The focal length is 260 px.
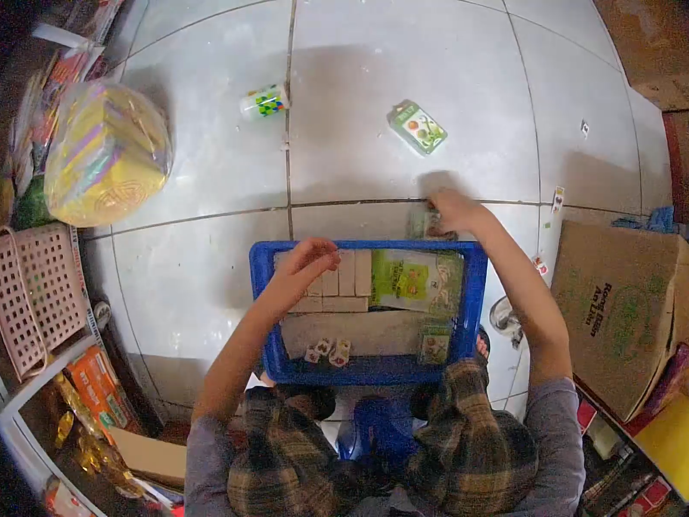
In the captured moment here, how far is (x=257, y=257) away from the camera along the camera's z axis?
395 mm

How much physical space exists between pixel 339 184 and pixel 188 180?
1.013 ft

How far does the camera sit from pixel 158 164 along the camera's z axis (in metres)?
0.415

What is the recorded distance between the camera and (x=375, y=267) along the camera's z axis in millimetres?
450

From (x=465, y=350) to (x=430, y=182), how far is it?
0.300 m

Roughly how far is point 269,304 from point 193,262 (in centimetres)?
29.8

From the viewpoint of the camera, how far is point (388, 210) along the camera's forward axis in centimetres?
45.8

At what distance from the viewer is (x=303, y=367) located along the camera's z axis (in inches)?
18.65

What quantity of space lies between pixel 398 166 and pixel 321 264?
23.6cm

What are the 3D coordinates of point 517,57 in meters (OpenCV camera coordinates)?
(0.372, -0.457, 0.361)

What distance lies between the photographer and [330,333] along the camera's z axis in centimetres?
47.5

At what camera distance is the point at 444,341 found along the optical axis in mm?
437

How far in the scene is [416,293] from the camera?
1.421 ft

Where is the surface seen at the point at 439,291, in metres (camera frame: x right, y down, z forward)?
(0.159, 0.055, 0.419)

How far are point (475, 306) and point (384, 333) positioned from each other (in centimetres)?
17.4

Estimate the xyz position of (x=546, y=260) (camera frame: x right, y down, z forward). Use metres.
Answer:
(0.436, 0.004, 0.450)

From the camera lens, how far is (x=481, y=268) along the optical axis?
0.379m
